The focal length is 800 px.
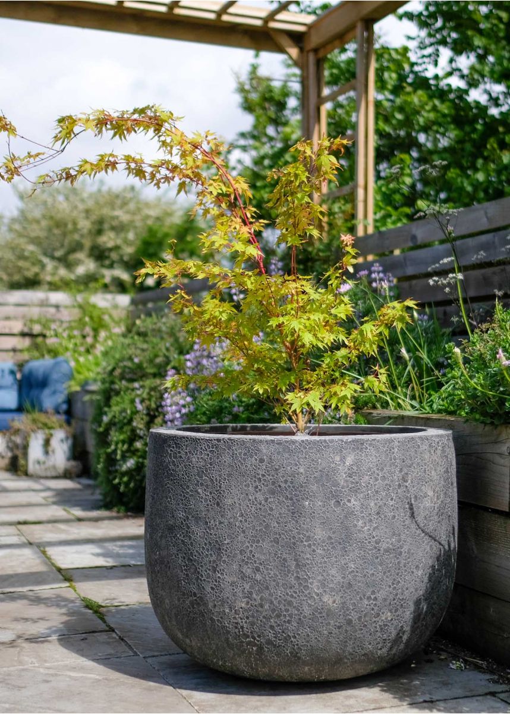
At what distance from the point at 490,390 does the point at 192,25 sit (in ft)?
15.2

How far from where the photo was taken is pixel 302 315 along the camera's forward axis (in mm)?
2295

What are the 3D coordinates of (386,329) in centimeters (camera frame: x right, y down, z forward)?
(40, -8, 244)

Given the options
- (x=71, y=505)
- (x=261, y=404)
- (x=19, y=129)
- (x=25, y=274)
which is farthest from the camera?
(x=25, y=274)

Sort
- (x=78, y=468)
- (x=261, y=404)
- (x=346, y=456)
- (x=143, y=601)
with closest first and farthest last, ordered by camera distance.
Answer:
(x=346, y=456) → (x=143, y=601) → (x=261, y=404) → (x=78, y=468)

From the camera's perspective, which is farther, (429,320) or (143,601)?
(429,320)

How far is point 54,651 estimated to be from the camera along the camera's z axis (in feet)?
8.02

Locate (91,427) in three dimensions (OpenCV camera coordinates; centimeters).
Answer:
(-110, 47, 534)

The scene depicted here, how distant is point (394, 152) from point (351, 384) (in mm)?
5947

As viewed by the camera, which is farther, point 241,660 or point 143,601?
point 143,601

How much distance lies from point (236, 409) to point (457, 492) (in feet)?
5.16

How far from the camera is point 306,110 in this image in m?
6.32

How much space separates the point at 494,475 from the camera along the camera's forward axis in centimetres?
237

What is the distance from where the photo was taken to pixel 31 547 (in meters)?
3.91

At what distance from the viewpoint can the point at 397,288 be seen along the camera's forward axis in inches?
172

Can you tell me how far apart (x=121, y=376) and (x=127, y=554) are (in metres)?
1.49

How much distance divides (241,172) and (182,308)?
6219mm

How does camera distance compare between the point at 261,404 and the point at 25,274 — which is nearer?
the point at 261,404

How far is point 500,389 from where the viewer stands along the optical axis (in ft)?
7.72

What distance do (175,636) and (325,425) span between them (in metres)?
0.88

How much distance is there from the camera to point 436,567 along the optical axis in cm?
215

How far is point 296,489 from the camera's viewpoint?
1989mm

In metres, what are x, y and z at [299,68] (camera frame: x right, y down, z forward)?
(0.36, -2.34, 6.48)
